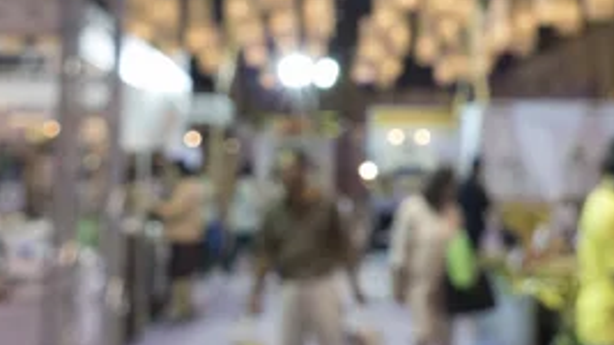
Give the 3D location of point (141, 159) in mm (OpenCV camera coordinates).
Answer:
(-1472, -124, 9195)

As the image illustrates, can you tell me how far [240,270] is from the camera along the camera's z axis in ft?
45.4

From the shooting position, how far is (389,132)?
14.1 metres

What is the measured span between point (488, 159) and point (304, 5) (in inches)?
138

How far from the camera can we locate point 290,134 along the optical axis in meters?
15.0

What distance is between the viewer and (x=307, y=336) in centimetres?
507

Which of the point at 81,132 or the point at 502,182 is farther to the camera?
the point at 502,182

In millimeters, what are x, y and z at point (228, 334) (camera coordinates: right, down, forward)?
(-636, 1348, 8577)

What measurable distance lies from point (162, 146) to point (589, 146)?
3993 mm

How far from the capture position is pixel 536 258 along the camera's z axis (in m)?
6.81

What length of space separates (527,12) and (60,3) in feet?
25.2

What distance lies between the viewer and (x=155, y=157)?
1160 centimetres

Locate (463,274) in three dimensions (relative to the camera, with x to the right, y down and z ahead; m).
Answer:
(0.88, 0.58, 5.59)

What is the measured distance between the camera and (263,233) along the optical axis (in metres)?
5.10

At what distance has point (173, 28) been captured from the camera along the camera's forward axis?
436 inches

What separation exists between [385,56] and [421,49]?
2.95 ft

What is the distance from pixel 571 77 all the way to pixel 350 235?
11564 millimetres

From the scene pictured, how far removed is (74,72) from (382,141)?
9015mm

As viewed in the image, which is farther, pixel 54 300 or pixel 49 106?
pixel 49 106

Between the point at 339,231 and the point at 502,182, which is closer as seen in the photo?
the point at 339,231

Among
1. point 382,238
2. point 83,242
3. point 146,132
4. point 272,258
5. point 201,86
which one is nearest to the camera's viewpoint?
point 272,258

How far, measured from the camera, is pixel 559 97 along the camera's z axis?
15.6 meters

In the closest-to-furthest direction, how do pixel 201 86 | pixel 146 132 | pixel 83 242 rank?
1. pixel 83 242
2. pixel 146 132
3. pixel 201 86
